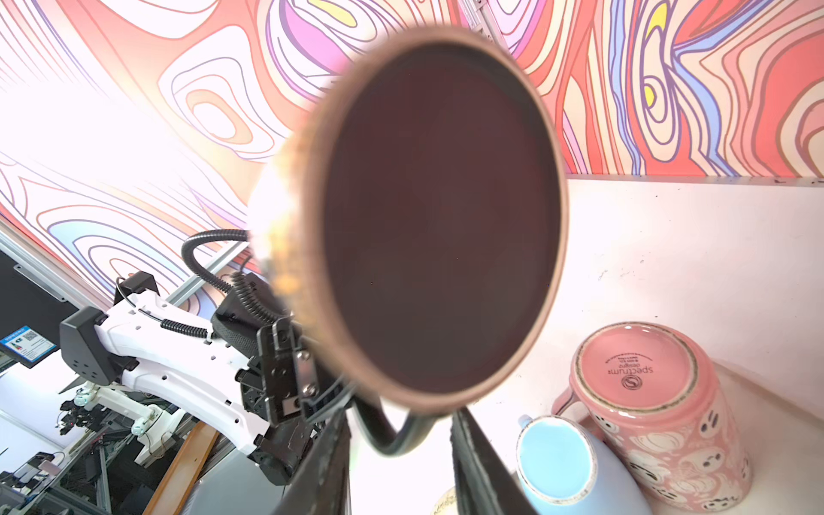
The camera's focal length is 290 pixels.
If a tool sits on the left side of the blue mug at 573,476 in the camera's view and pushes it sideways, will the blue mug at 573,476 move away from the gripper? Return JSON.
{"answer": "yes"}
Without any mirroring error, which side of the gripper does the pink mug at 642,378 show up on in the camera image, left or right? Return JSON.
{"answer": "right"}
